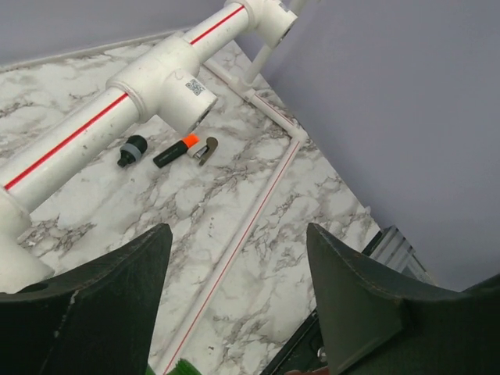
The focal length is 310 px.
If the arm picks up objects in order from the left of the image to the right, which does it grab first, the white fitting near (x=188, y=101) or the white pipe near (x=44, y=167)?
the white pipe
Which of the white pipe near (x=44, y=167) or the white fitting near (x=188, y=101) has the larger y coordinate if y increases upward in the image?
the white fitting
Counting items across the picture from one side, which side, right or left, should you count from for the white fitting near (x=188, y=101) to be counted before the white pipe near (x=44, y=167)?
right
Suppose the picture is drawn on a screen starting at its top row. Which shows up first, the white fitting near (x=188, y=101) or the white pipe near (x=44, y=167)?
the white fitting
